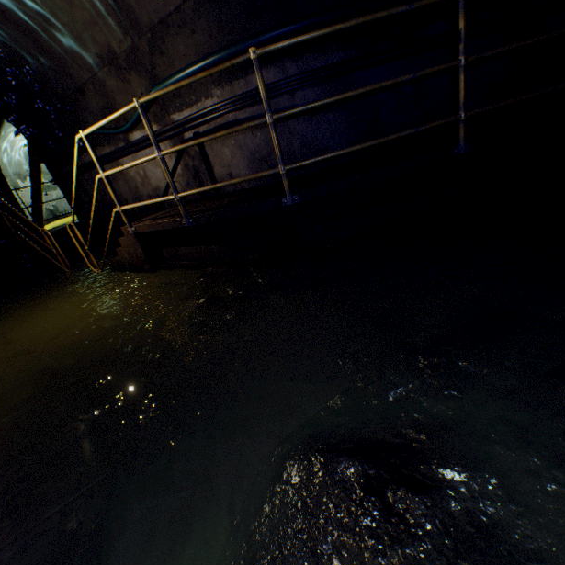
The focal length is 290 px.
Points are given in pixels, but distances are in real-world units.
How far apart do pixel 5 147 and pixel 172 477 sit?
16.9m

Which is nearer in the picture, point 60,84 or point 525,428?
point 525,428

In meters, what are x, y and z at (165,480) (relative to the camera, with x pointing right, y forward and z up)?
(-0.66, 1.65, -1.12)

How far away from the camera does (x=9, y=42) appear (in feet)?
16.1

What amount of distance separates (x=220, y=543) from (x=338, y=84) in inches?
181

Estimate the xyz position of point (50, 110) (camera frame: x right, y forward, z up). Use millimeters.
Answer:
(-1761, 2230, 1301)

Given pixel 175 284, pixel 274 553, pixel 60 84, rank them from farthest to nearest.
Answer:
pixel 60 84 → pixel 175 284 → pixel 274 553

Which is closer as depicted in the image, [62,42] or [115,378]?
[115,378]

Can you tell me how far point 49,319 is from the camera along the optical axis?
4619 millimetres

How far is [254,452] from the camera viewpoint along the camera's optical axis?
5.46 ft

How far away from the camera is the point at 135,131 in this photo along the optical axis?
5.18 metres

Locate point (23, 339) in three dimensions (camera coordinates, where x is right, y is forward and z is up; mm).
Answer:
(-3660, 4142, -806)

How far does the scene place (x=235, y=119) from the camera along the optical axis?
4.10 m

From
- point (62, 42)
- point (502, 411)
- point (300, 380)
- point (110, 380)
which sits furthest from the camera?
point (62, 42)

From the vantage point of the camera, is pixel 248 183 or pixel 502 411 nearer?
pixel 502 411

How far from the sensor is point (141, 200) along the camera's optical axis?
6148 millimetres

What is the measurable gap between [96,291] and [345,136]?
4.88m

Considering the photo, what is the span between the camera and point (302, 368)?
2.16 metres

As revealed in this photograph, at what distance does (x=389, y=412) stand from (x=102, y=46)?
19.9 ft

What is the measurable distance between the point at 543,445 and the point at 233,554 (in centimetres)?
136

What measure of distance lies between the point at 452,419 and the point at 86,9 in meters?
6.21

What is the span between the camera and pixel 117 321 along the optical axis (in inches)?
151

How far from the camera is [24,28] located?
4594 mm
